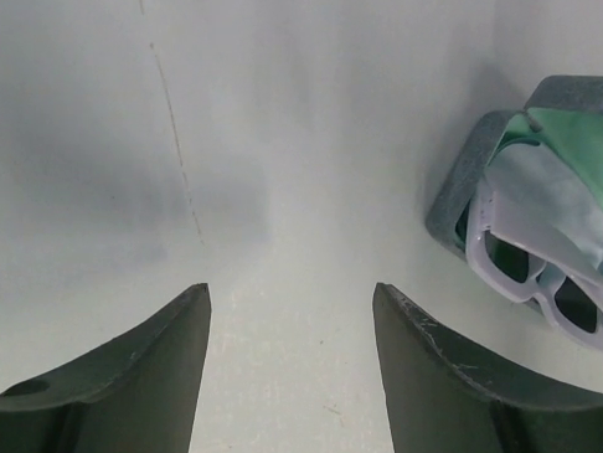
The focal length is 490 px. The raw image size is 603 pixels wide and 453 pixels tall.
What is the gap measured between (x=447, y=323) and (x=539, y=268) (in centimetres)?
5.3

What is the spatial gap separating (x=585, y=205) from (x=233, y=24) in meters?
0.203

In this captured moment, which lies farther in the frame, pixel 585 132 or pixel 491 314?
pixel 491 314

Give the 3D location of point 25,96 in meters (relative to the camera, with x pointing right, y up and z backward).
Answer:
(-0.076, 0.036, -0.132)

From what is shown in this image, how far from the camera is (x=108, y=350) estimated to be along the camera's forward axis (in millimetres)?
93

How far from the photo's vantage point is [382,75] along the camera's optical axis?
18.9cm

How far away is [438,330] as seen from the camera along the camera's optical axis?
10.3 centimetres

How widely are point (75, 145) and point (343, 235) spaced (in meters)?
0.104

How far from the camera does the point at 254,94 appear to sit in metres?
0.165

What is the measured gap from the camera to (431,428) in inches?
3.46

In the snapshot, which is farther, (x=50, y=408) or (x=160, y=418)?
(x=160, y=418)

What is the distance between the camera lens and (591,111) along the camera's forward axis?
0.583 feet

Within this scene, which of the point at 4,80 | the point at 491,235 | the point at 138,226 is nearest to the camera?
the point at 4,80

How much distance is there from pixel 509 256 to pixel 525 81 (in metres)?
0.083

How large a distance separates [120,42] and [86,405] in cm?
11.3

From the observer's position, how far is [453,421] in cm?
7.6

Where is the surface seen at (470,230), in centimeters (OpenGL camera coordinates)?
(7.1, -0.2, -20.5)

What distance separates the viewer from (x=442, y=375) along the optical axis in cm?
8.1

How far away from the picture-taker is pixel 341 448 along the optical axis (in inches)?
8.96

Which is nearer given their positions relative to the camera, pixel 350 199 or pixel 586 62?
pixel 350 199

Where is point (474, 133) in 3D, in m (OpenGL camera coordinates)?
(0.078, 0.042, -0.218)

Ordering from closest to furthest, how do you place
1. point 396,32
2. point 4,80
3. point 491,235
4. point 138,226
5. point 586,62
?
point 4,80 < point 138,226 < point 396,32 < point 491,235 < point 586,62

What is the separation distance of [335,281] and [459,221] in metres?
0.064
